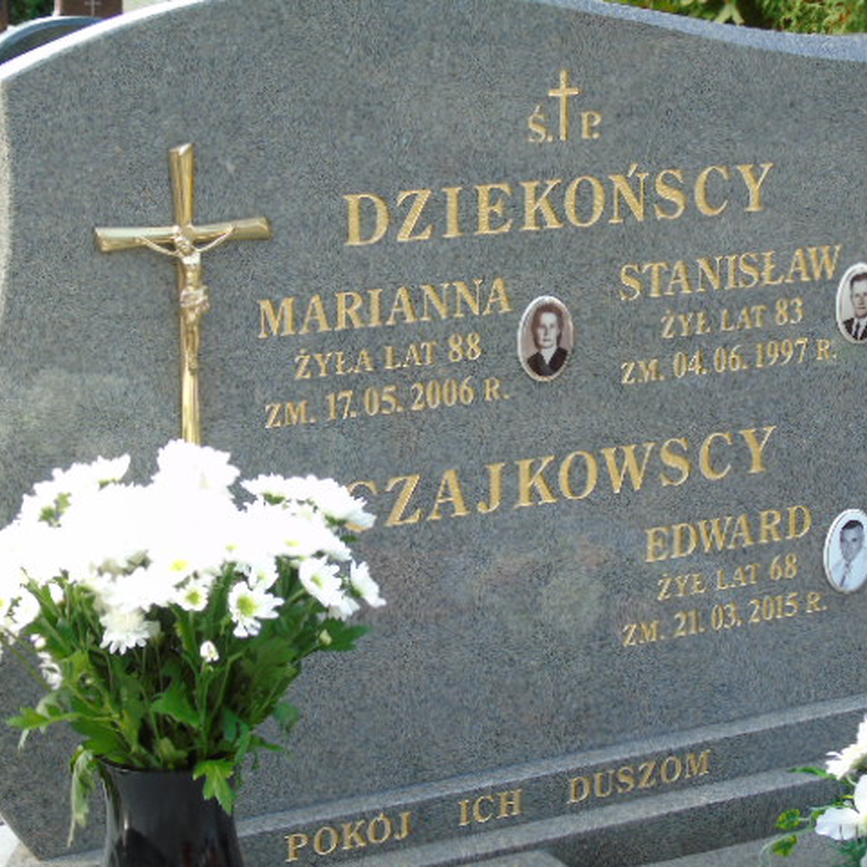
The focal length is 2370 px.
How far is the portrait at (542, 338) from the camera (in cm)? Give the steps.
Endpoints: (545, 296), (545, 381)
Real span ≈ 10.3 cm
Span in pixels = 381 − 296 = 85 px
Depth = focal length × real span ÷ span in pixels = 2370 × 10.3 ÷ 85 = 287.2 cm
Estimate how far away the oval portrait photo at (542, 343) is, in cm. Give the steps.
Endpoints: (545, 295), (545, 381)
Real span ≈ 10.4 cm
Span in pixels = 381 − 295 = 86 px
Depth = focal length × real span ÷ span in pixels = 2370 × 10.4 ÷ 86 = 286.6 cm
